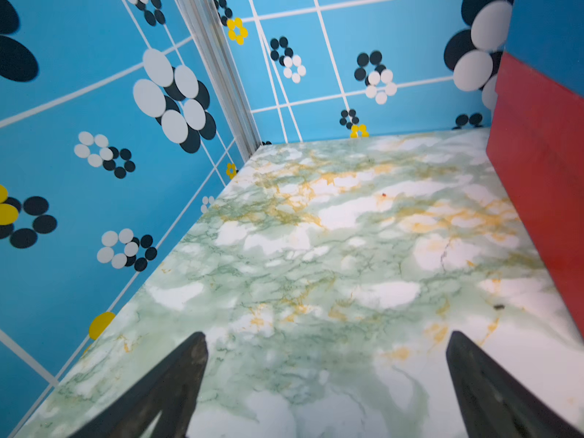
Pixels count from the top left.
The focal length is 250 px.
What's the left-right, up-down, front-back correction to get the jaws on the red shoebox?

Right: 6.8 in, up: 1.4 in and forward: 3.8 in

